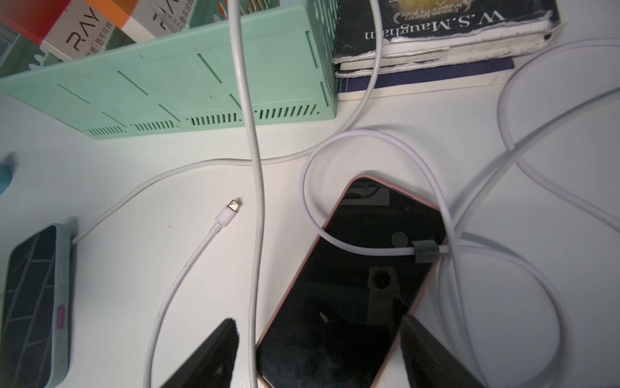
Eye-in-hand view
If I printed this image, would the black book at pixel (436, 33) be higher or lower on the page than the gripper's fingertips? higher
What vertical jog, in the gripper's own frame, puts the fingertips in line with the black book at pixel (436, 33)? 12.0cm up
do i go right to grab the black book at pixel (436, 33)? yes
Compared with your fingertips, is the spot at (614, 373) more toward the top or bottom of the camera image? bottom
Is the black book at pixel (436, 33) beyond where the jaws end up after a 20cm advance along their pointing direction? no
